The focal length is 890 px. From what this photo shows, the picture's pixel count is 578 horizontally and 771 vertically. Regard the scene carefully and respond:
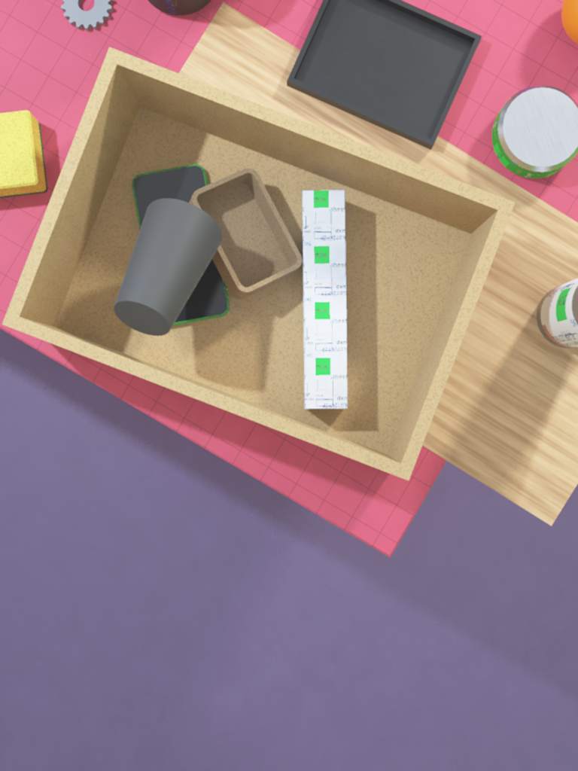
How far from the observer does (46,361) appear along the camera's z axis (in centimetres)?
164.8

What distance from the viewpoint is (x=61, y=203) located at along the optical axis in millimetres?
781

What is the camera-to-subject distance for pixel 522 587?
1643 mm

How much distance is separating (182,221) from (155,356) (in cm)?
16.1

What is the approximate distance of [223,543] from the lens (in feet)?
5.394

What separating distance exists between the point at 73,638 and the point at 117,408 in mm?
429

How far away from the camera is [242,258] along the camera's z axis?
88.2cm

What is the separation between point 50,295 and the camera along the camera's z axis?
84.6 centimetres

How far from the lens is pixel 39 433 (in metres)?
1.647

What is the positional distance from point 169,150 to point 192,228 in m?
0.147

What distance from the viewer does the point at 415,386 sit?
87.8 cm

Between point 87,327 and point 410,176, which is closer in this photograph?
point 410,176

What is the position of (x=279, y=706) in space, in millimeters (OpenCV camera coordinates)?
(-17, 589, 1641)

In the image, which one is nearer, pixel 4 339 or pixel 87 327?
pixel 87 327

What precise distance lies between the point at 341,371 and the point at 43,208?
0.344 meters

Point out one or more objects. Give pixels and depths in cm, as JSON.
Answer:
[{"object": "tray", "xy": [247, 233], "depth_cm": 88.6}, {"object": "box", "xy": [324, 300], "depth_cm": 85.3}]

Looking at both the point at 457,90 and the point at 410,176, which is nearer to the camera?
the point at 410,176

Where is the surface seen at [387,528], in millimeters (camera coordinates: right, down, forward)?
(99, 143, 899)
